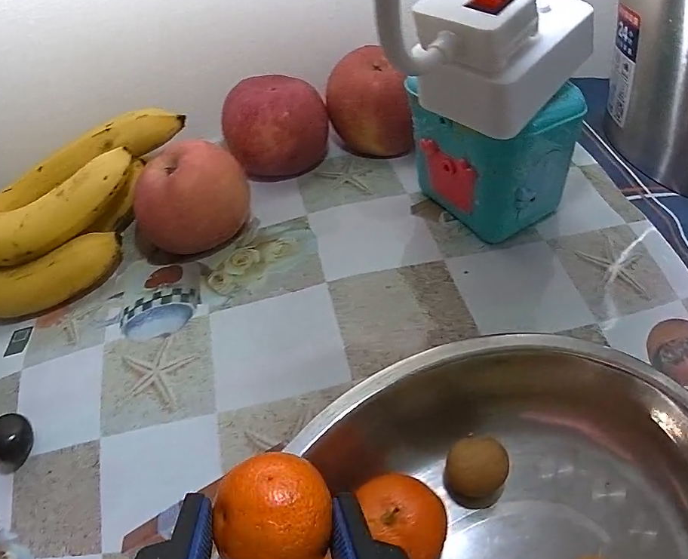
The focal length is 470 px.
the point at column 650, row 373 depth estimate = 16.3 cm
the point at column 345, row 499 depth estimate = 10.6 cm
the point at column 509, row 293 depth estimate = 23.8 cm
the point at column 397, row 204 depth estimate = 29.1 cm
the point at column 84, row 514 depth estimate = 18.0 cm
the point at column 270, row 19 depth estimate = 32.5 cm
